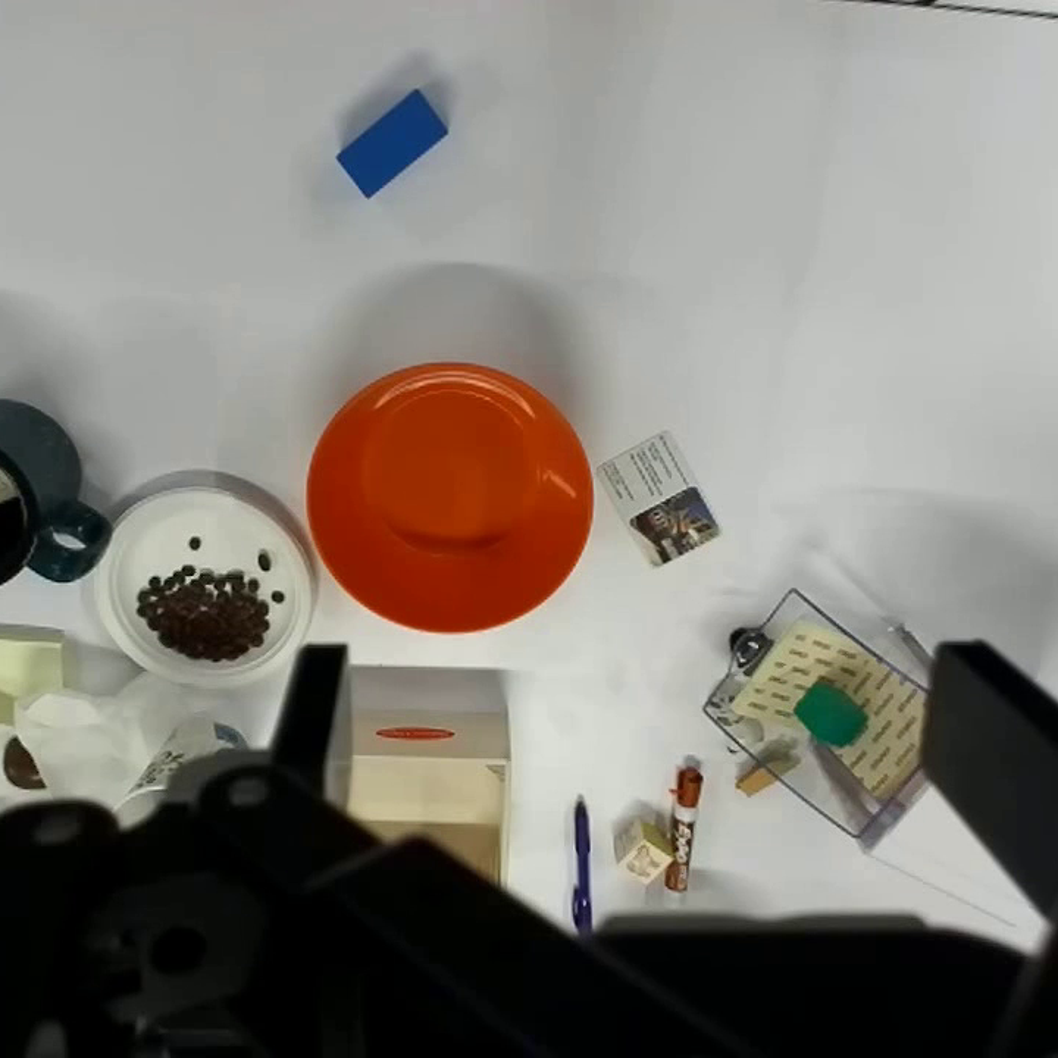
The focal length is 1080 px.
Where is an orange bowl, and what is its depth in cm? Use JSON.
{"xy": [451, 497], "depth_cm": 70.3}
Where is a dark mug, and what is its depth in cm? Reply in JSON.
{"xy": [25, 443], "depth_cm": 65.6}
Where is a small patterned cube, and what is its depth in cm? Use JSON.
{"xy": [644, 847], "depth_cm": 79.2}
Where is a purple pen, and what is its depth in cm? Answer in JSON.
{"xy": [582, 867], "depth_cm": 81.7}
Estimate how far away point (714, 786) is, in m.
0.795
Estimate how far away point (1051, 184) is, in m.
0.612
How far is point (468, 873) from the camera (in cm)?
9.5
